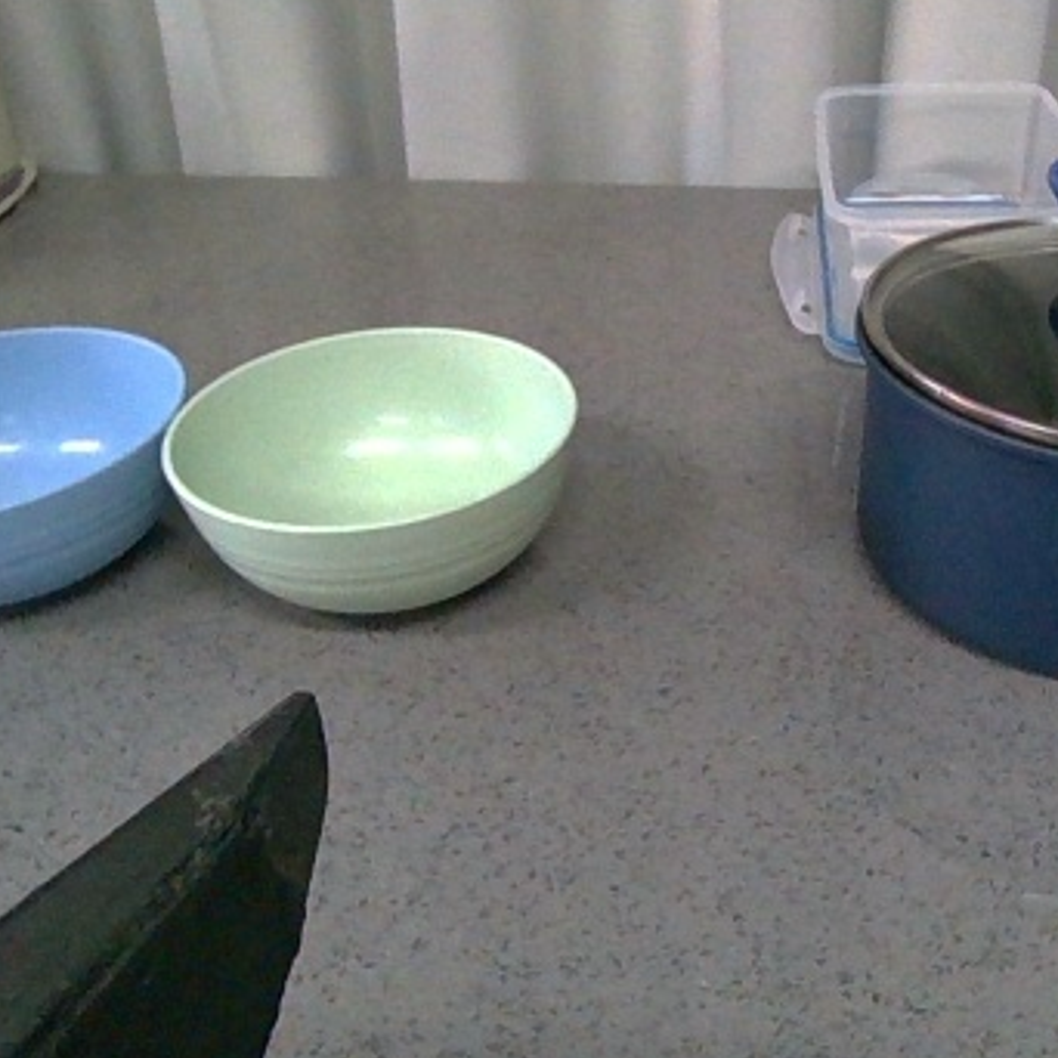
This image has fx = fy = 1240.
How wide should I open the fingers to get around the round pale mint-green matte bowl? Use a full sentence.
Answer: The true width of the round pale mint-green matte bowl is 0.126 m.
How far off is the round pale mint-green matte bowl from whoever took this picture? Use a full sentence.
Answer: The depth of the round pale mint-green matte bowl is 0.464 m.
